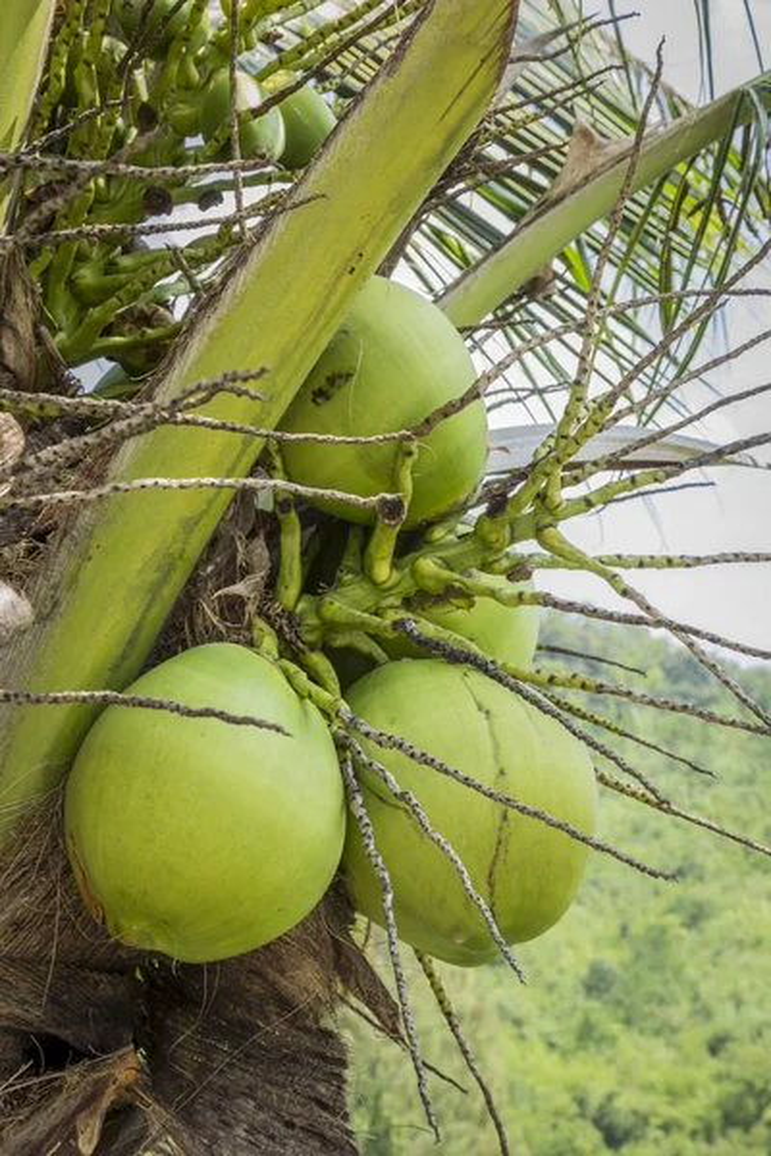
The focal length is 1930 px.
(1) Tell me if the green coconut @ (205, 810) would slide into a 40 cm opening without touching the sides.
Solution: Yes.
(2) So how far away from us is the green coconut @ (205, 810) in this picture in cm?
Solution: Approx. 134 cm.
